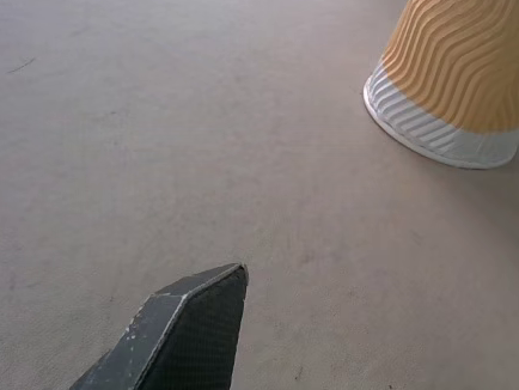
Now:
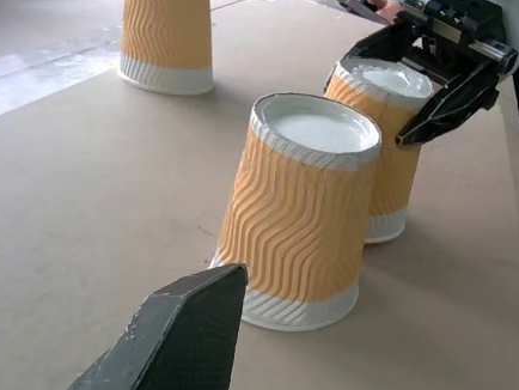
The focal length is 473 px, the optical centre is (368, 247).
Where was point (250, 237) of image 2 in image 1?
[423, 35]
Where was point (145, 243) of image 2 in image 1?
[313, 40]
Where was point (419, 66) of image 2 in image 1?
out of view
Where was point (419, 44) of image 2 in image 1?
out of view
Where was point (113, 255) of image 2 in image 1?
[281, 40]
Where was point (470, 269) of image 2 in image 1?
out of view
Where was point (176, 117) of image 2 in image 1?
out of view
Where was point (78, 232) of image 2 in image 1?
[255, 13]
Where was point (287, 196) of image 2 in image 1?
out of view
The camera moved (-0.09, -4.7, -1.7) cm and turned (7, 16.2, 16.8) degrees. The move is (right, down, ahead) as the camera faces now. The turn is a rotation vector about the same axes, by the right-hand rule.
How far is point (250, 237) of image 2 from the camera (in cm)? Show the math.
In image 1: (423, 35)
Lens distortion: small
Corrected for the turn = (423, 35) rotated by (-7, -16.2, -16.8) degrees = (236, 109)
Parallax in y = 109 - 237 = -128 px
Pixels from centre = 109 - 247 = -138 px
Depth = (focal length × move down - pixels from centre × move ahead) / parallax = (473 × (-4.7) - (-138) × (-1.7)) / (-128) = (-2223.1 - 234.6) / (-128) = -2457.7 / (-128) = 19.2 cm
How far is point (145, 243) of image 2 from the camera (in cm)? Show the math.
In image 1: (313, 40)
Lens distortion: small
Corrected for the turn = (313, 40) rotated by (-7, -16.2, -16.8) degrees = (122, 135)
Parallax in y = 135 - 243 = -108 px
Pixels from centre = 135 - 247 = -112 px
Depth = (focal length × move down - pixels from centre × move ahead) / parallax = (473 × (-4.7) - (-112) × (-1.7)) / (-108) = (-2223.1 - 190.4) / (-108) = -2413.5 / (-108) = 22.3 cm
